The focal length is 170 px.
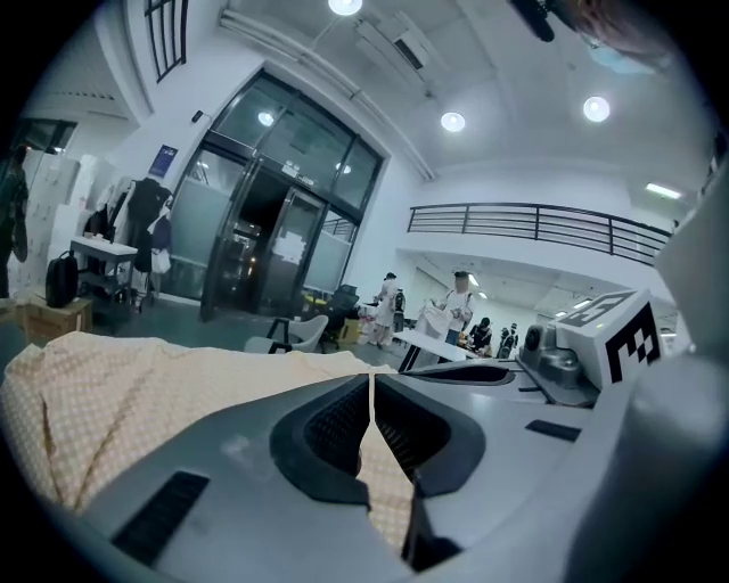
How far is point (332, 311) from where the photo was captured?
2572 millimetres

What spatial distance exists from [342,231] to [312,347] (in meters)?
3.114

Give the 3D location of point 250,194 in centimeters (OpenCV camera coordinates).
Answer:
(-193.0, -159.1, 227.2)

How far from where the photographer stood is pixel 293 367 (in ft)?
1.846

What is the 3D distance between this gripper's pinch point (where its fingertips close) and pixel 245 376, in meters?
0.519

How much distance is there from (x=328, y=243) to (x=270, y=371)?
10.819 ft

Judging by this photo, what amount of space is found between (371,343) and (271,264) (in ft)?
7.958

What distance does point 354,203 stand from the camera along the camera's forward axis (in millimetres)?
3686

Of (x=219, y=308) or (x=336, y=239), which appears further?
(x=336, y=239)

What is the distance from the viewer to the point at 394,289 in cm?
323.7

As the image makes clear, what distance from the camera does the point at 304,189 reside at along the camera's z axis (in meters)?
2.822

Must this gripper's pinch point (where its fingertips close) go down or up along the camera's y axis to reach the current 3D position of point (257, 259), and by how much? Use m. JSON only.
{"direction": "up", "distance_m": 0.601}

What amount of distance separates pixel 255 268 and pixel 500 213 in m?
4.744

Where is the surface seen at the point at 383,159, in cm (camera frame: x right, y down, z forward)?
(38.4, -334.1, 374.8)

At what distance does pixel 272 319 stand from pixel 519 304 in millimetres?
7262

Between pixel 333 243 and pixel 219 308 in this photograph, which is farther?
pixel 333 243

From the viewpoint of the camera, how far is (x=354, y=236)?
3849 mm

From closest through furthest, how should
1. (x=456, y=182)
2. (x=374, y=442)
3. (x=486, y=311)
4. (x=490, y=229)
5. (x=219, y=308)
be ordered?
(x=374, y=442)
(x=219, y=308)
(x=490, y=229)
(x=456, y=182)
(x=486, y=311)

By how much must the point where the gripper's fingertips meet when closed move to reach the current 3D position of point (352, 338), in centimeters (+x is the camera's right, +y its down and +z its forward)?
(-29.0, 81.1, 293.7)

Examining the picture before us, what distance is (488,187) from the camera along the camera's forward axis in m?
3.017

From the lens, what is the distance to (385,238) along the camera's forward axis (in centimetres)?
400.3

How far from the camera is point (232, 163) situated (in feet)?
6.349

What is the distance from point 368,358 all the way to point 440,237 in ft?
9.715

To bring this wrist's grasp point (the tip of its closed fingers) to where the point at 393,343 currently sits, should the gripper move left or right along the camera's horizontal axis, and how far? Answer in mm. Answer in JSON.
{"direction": "right", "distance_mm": 580}

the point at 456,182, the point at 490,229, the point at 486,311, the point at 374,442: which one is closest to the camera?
the point at 374,442

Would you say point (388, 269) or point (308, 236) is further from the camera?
point (388, 269)

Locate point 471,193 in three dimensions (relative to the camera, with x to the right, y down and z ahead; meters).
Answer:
(2.349, -2.251, 3.284)
